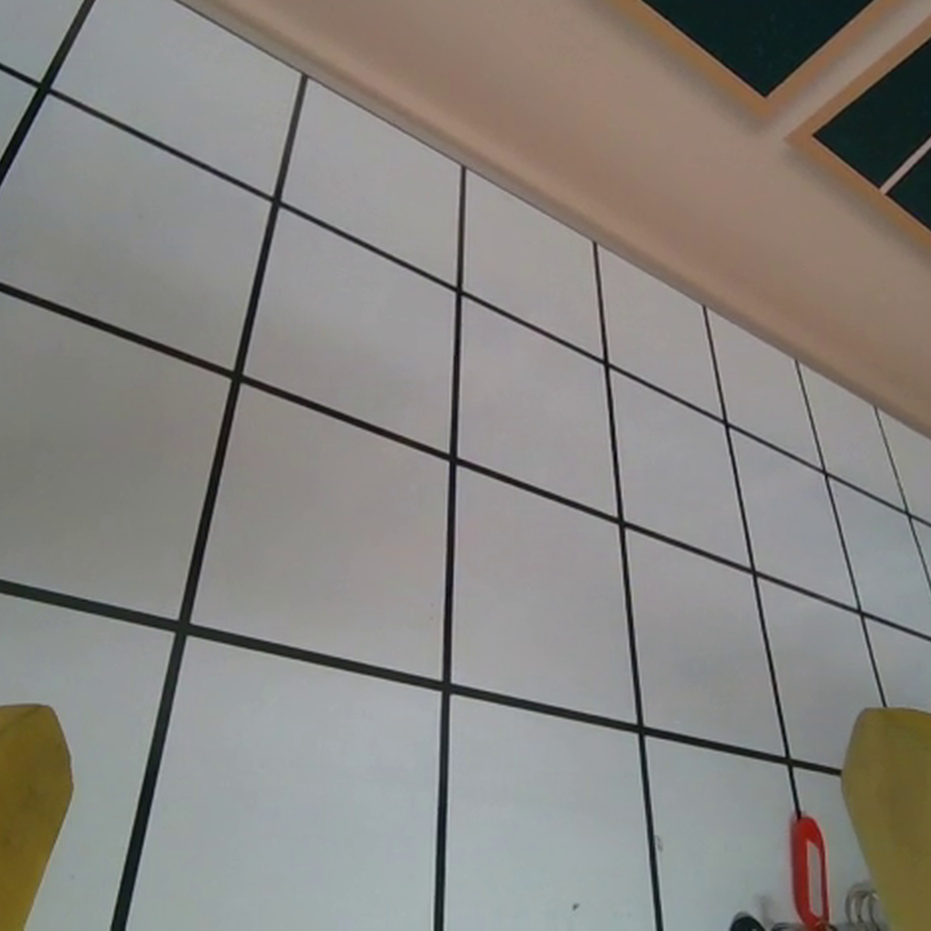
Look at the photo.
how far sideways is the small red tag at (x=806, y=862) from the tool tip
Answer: 6.4 in to the right
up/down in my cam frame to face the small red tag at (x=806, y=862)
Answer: down
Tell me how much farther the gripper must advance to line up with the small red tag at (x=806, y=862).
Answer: about 6.7 in
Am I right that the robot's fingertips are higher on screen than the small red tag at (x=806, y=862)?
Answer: yes
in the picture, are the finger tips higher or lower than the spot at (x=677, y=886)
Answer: higher
